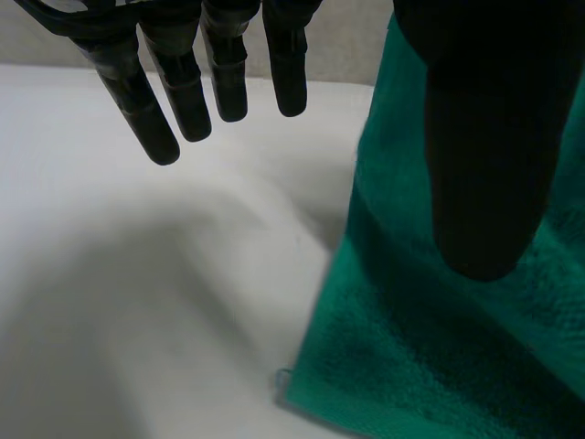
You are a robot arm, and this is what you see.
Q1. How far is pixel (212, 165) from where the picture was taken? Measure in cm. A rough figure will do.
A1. About 32 centimeters

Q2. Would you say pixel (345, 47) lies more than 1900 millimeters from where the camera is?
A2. Nope

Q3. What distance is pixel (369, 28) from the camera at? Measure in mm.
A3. About 868 millimeters

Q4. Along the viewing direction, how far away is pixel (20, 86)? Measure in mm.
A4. About 422 millimeters

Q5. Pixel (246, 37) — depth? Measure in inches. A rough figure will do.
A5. About 28 inches

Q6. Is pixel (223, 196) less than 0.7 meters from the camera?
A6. Yep

